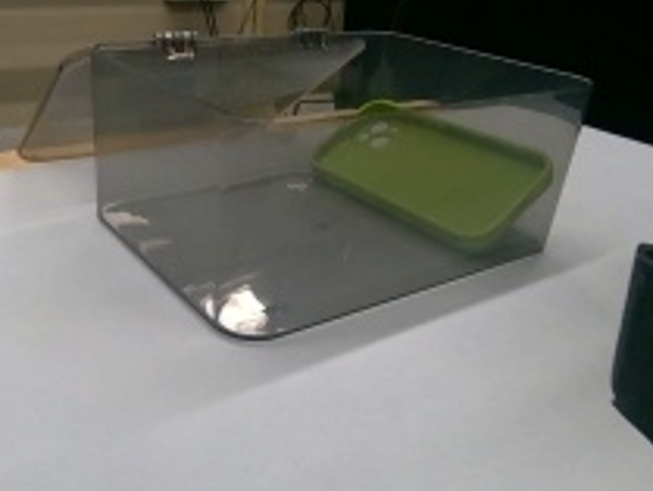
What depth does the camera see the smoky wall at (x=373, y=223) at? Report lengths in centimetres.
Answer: 30.8 cm
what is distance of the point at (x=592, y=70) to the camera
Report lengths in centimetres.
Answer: 120.5 cm
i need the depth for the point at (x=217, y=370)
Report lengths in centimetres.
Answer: 27.2 cm
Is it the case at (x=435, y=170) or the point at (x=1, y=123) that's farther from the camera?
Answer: The point at (x=1, y=123)
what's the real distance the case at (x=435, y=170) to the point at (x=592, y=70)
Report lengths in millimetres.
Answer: 1002 mm
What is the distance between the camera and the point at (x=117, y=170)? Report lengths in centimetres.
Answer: 34.5 cm
